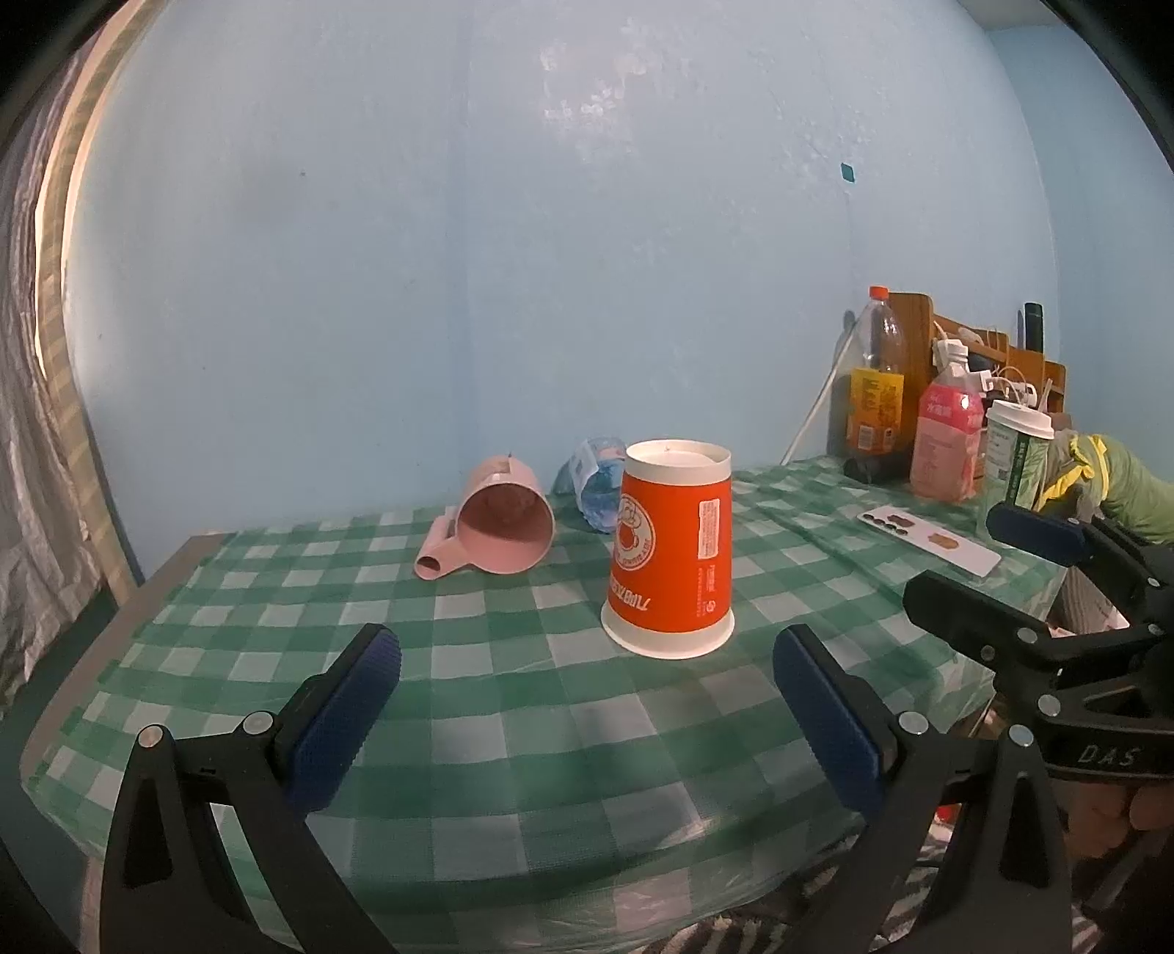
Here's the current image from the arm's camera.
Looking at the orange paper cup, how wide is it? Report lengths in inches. My estimate is 2.7 inches.
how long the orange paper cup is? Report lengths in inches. It's about 5.0 inches long.
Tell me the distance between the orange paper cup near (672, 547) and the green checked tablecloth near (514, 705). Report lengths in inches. The distance is about 4.6 inches.
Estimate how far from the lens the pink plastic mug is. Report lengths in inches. Approximately 15.8 inches.
